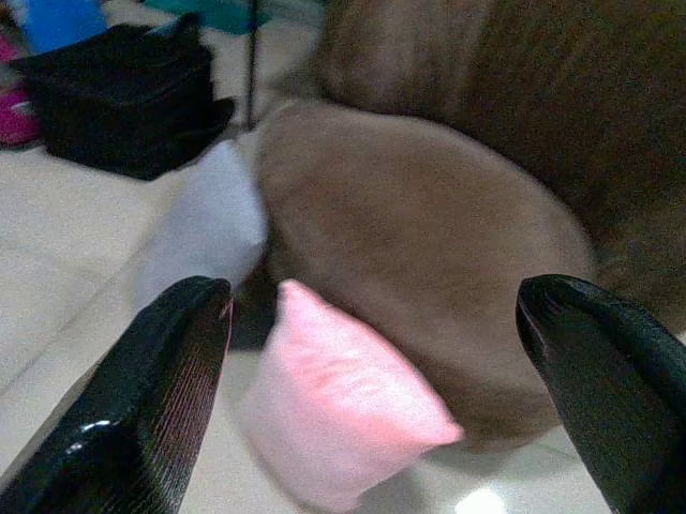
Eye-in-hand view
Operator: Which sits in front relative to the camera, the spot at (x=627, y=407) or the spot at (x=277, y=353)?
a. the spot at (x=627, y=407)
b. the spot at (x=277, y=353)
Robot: a.
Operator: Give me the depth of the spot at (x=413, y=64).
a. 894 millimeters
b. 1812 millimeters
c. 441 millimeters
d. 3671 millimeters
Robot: a.
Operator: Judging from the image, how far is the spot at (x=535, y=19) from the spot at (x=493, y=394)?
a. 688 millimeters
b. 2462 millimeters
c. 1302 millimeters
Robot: a.
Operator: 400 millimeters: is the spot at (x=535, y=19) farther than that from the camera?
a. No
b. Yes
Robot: b.
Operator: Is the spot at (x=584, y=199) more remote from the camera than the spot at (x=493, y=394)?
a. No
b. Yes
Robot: b.
